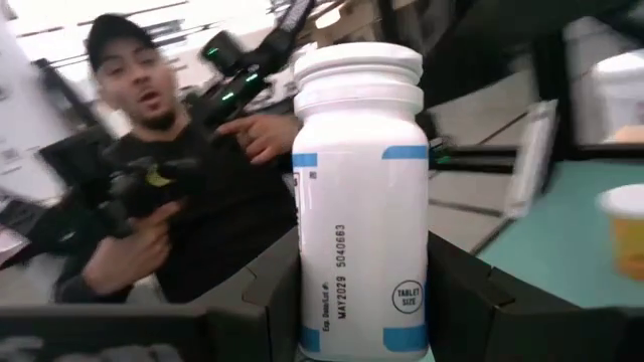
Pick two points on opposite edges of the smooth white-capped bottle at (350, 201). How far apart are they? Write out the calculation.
Actual span ≈ 3.5 cm
Edges: (297, 201), (427, 201)
Span in the image = 427 − 297 = 130 px
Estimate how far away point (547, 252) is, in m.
0.31
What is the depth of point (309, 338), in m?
0.09
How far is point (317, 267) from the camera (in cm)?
8.4
